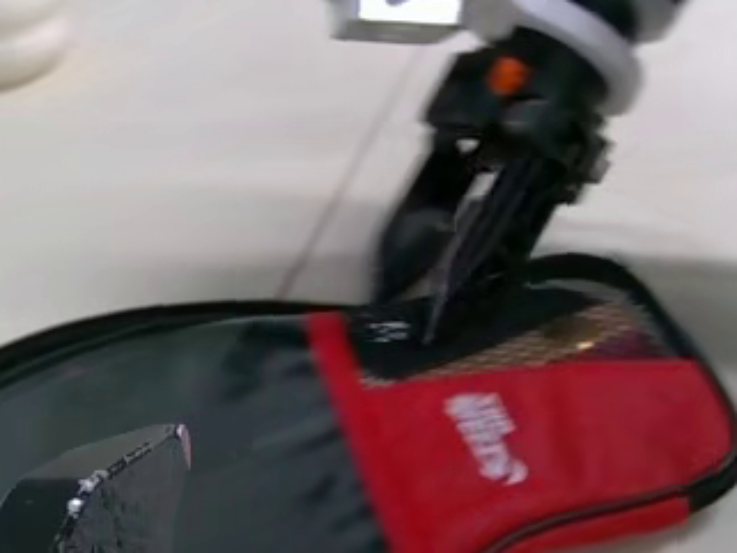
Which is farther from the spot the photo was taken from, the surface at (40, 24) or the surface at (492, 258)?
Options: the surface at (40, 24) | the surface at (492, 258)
the surface at (40, 24)
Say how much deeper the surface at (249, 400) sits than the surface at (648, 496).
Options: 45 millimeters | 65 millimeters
45 millimeters
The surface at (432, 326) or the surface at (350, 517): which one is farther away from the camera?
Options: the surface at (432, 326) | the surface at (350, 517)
the surface at (432, 326)
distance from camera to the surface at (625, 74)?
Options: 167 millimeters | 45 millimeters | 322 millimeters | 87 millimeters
322 millimeters
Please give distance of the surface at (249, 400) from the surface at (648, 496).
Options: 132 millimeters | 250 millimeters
132 millimeters
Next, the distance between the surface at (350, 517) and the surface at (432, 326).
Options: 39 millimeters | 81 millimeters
81 millimeters
